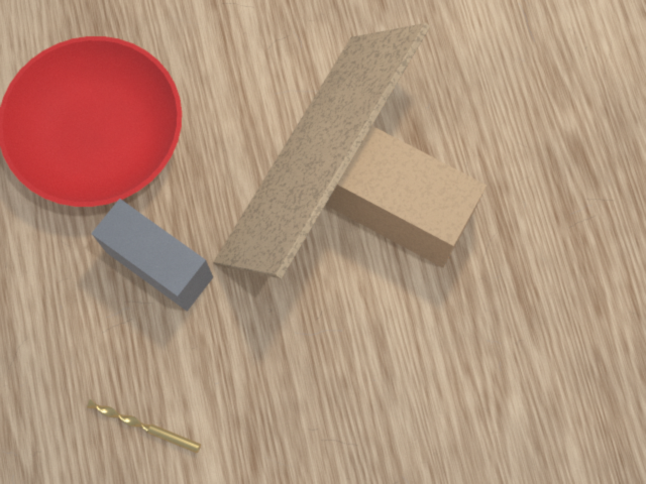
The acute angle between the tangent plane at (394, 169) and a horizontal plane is 0 deg.
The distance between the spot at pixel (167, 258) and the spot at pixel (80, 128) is 5 inches.
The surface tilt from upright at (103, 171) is 87 deg.
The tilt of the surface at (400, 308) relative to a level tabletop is 0 deg.
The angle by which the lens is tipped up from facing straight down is 16 deg.
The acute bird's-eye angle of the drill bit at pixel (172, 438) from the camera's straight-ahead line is 68 deg.
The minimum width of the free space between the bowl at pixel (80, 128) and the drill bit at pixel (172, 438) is 4 inches.
